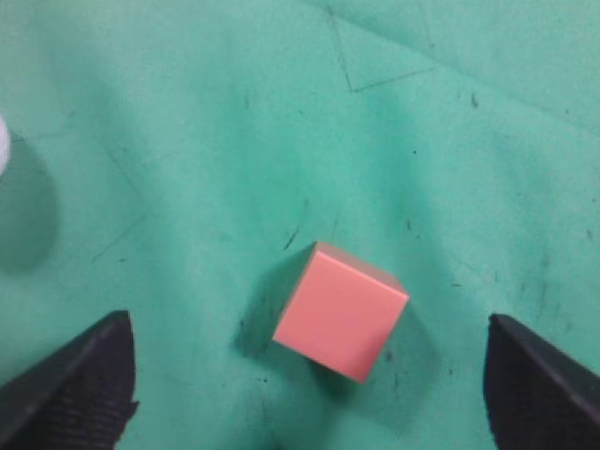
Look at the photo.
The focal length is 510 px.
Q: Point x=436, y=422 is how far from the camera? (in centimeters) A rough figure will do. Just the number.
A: 19
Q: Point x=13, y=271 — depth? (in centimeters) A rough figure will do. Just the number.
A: 19
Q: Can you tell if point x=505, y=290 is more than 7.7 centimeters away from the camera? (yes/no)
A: yes
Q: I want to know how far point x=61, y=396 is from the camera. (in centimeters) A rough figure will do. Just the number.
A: 9
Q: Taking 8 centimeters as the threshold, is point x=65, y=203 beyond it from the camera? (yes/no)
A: yes
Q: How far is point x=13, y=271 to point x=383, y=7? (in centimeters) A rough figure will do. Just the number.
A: 17
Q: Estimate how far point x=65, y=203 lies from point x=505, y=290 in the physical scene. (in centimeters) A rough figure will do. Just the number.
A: 16
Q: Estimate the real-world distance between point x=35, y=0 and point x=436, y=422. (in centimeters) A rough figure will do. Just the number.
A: 21
